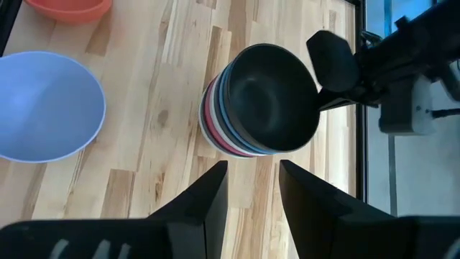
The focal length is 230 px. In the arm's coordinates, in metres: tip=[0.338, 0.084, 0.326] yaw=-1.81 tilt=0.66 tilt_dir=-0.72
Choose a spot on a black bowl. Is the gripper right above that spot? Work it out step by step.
Black bowl: pixel (270, 92)
Where the gripper would land: (178, 177)
Gap right in the image ≈ 0.127 m
Gap up in the image ≈ 0.136 m
Image right, in the arm's axes = (cos(yaw), sin(yaw)) = (cos(-1.81), sin(-1.81)) = (-0.237, -0.972)
Image up, in the arm's axes = (-sin(yaw), cos(yaw)) = (0.972, -0.237)
Move = gap right × image right + gap up × image up = 0.127 × (-0.237, -0.972) + 0.136 × (0.972, -0.237) = (0.102, -0.156) m
Target = tip + move = (0.338, 0.084) + (0.102, -0.156) = (0.440, -0.072) m
Distance to move = √(0.102² + (-0.156)²) = 0.186 m
Lined up (within 0.02 m)? 0.186 ≥ 0.02, so no
